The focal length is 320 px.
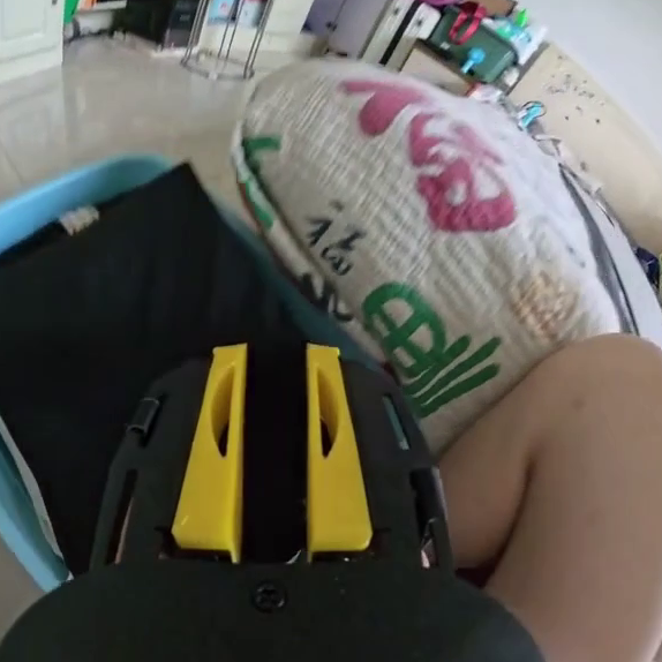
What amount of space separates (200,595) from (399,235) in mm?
352

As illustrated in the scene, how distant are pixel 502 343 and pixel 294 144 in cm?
33.0

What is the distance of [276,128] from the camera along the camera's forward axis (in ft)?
1.075

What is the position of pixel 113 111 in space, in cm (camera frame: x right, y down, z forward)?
(-114.1, -125.2, 128.5)

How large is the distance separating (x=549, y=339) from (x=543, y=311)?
0.036 meters

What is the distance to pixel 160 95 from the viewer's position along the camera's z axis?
1.519 m

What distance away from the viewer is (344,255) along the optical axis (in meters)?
0.365

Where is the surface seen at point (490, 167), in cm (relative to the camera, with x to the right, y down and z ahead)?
(19.6, -19.2, 34.1)

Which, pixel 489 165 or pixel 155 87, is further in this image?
pixel 155 87

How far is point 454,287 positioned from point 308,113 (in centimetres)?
25.5

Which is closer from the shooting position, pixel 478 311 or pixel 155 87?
pixel 478 311

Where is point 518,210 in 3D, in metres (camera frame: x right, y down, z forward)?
(0.230, -0.143, 0.348)

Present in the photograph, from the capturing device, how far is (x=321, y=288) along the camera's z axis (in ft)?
1.332

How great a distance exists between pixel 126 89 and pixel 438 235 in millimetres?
2233

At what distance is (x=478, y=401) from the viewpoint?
0.397 metres

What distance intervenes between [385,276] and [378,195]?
0.089 meters

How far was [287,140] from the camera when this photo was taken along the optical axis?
329 mm

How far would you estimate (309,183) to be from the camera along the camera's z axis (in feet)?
1.120

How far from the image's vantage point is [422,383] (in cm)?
41.1

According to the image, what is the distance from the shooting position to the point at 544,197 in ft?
1.236
